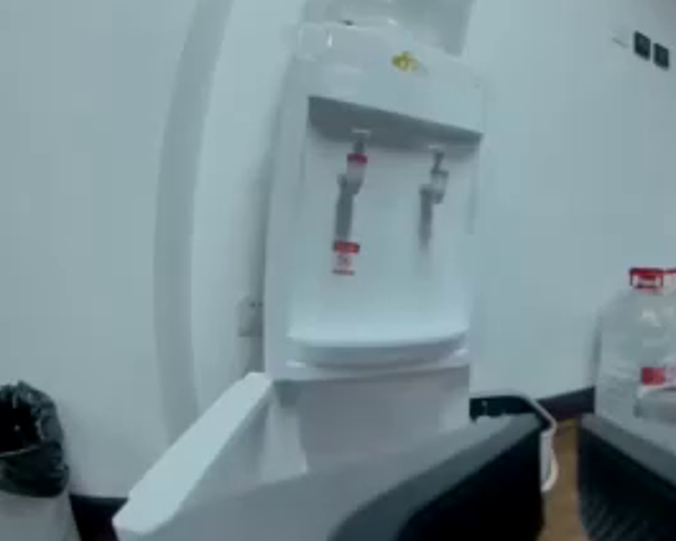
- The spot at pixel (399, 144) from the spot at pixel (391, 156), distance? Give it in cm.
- 2.0 centimetres
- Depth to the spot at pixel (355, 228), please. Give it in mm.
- 519 millimetres
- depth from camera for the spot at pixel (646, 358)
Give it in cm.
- 78.5 centimetres
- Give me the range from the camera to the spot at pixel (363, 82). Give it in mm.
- 463 millimetres
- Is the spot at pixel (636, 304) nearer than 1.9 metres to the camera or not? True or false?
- true
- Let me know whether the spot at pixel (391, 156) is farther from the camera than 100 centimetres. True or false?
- false
